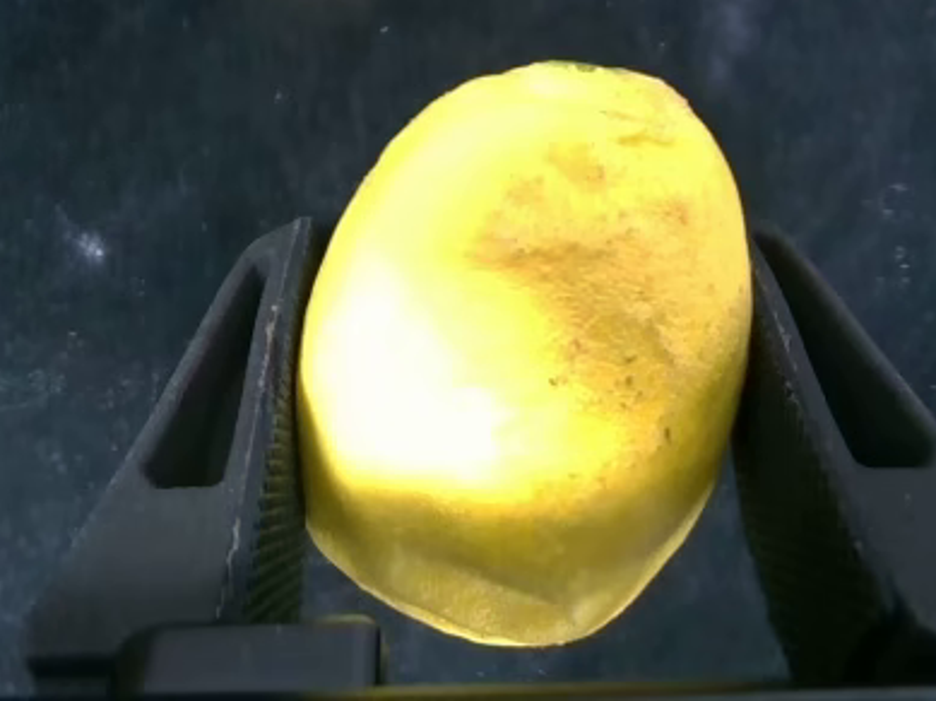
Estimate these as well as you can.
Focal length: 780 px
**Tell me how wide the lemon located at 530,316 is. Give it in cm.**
4.9cm, roughly.

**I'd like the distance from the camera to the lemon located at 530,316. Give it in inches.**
Estimated at 3.1in.

